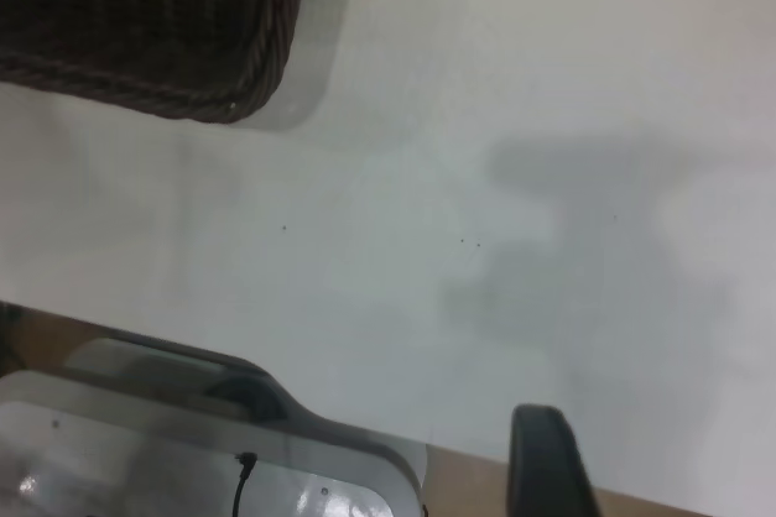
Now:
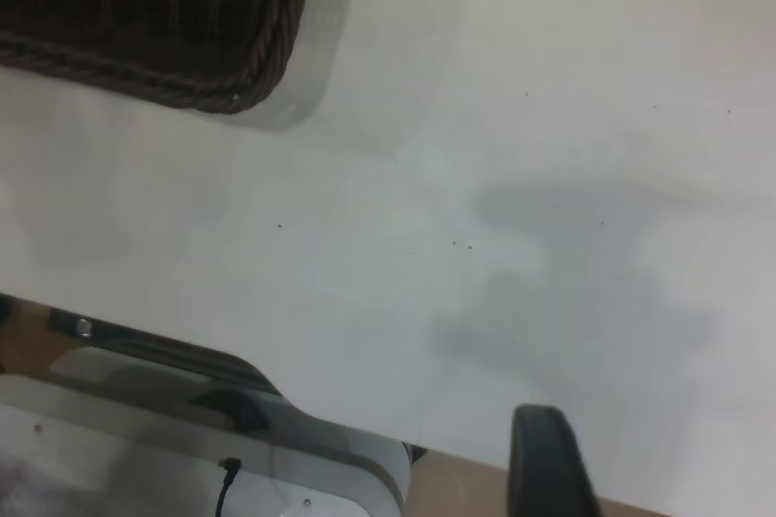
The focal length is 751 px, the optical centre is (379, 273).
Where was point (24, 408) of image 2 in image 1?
[41, 405]
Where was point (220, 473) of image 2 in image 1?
[237, 467]
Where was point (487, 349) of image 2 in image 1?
[498, 348]
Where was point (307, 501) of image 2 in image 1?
[324, 490]
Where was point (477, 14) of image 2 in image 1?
[479, 5]
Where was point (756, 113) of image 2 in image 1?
[771, 99]
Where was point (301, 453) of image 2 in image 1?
[317, 442]
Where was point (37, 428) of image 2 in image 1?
[55, 424]
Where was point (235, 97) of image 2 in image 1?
[232, 105]
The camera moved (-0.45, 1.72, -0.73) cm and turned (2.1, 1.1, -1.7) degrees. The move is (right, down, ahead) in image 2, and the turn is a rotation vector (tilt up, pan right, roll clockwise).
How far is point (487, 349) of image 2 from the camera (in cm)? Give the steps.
Match in image 1: (498, 348)
Lens distortion: small
Without the rotation = (498, 348) rotated by (-2.1, -1.1, 1.7) degrees = (481, 379)
Shift in y = 379 - 349 = 30 px
Pixels from centre = 379 - 273 = 106 px
Depth = (focal length * move down - pixels from centre * move ahead) / shift = (751 * 1.72 - 106 * (-0.73)) / 30 = (1291.72 - (-77.38)) / 30 = 1369.1 / 30 = 45.6 cm
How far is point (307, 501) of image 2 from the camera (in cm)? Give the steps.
Match in image 1: (324, 490)
Lens distortion: small
Without the rotation = (324, 490) rotated by (-2.1, -1.1, 1.7) degrees = (302, 519)
Shift in y = 519 - 501 = 18 px
Pixels from centre = 519 - 273 = 246 px
Depth = (focal length * move down - pixels from centre * move ahead) / shift = (751 * 1.72 - 246 * (-0.73)) / 18 = (1291.72 - (-179.58)) / 18 = 1471.3 / 18 = 81.7 cm
